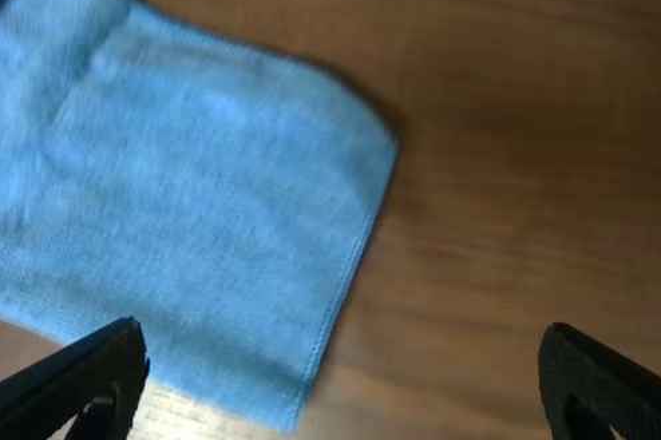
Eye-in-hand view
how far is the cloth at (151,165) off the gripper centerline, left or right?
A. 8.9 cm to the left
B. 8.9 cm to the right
A

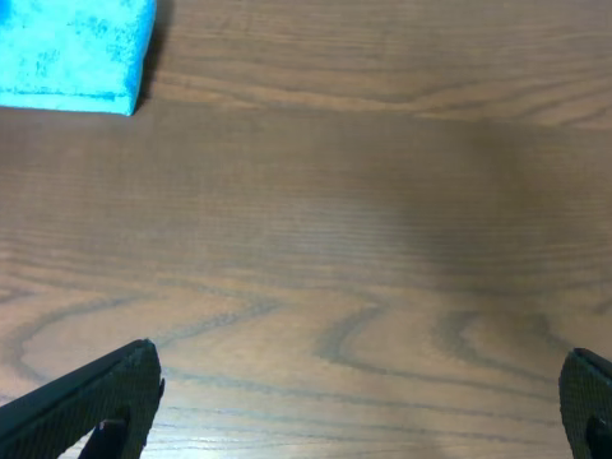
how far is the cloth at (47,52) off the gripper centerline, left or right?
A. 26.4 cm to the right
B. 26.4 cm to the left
B

